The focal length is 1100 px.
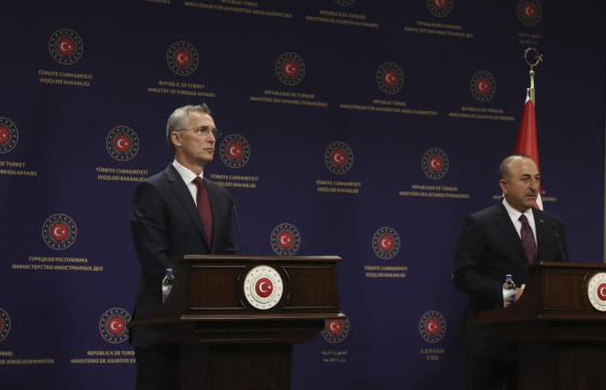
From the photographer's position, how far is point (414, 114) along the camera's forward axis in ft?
22.7

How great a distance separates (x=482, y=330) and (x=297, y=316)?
1.76 meters

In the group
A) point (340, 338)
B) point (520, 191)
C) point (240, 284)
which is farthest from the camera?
point (340, 338)

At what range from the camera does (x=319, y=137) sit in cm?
662

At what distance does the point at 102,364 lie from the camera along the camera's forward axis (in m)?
5.98

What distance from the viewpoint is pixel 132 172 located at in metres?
6.13

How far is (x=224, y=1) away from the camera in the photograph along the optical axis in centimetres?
643

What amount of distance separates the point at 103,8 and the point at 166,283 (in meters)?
2.54

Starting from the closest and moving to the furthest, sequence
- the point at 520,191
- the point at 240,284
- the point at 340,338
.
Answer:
the point at 240,284 < the point at 520,191 < the point at 340,338

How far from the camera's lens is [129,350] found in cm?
605

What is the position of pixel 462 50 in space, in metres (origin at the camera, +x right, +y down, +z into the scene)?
(1.02, -0.93, 7.08)

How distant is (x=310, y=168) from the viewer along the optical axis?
6.58 m

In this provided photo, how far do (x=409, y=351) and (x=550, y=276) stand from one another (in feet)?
8.19

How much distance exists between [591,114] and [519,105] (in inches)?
22.3

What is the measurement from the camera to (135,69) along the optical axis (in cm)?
617

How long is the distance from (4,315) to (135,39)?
1671 mm

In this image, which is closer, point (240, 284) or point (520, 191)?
point (240, 284)

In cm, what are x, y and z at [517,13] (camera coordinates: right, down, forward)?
(141, -119, 727)

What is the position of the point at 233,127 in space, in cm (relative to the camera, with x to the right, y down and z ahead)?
(-40, -39, 640)

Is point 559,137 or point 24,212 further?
point 559,137

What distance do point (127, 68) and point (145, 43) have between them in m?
0.18

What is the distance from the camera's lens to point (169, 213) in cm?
434
